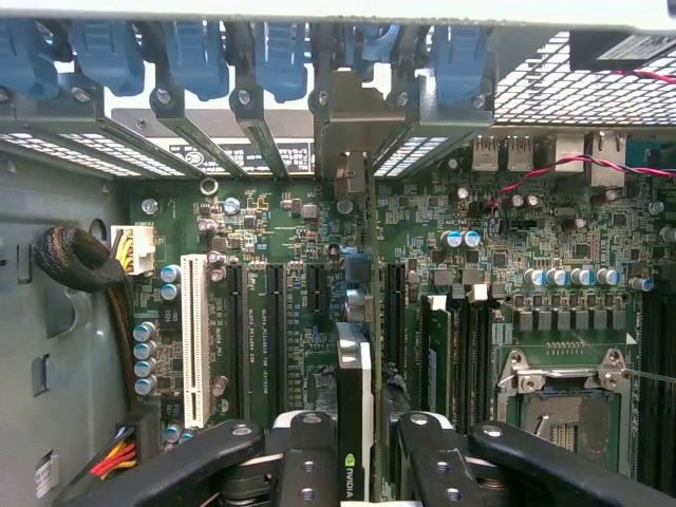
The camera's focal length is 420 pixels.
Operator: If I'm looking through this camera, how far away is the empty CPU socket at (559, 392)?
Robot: Roughly 8.9 inches.
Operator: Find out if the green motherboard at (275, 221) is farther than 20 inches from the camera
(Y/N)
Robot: N.
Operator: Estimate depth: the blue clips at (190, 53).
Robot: Roughly 3.6 inches.
